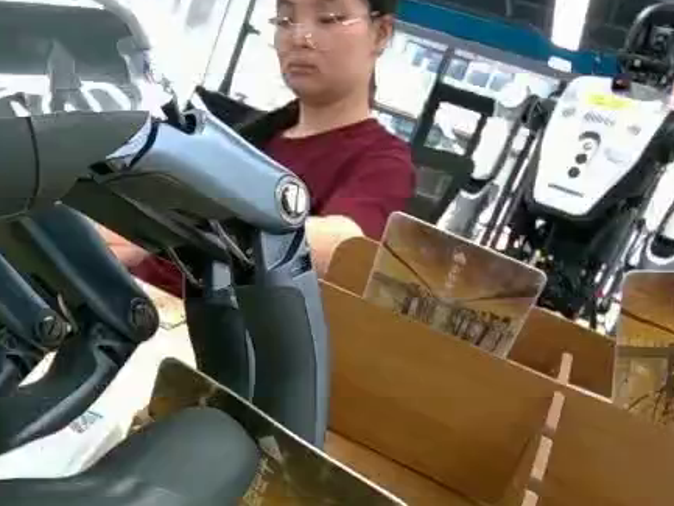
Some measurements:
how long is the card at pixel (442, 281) about 0.052 metres
